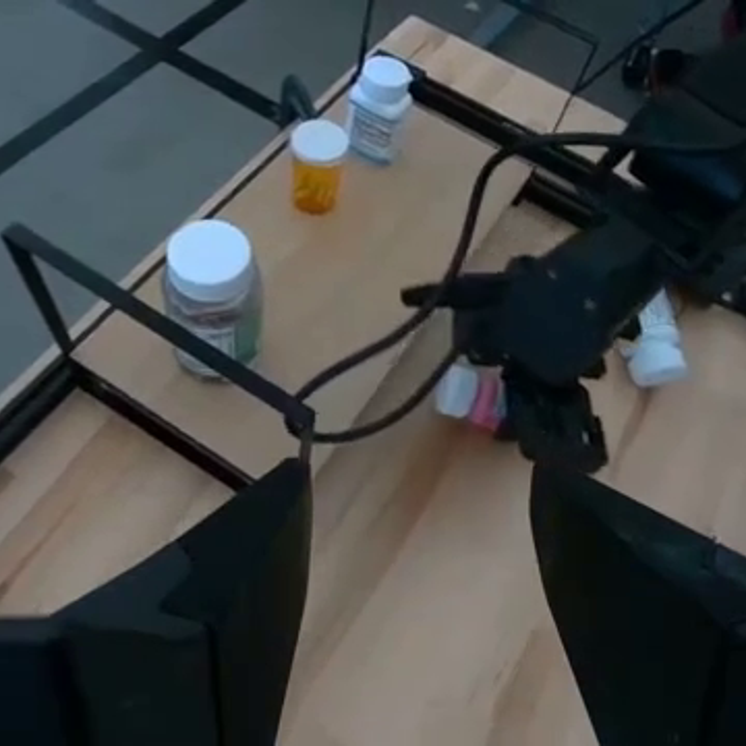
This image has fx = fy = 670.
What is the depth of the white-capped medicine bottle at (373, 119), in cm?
54.8
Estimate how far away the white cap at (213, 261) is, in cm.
38.6
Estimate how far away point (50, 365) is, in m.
0.499
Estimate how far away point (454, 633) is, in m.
0.467
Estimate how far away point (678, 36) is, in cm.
220.3
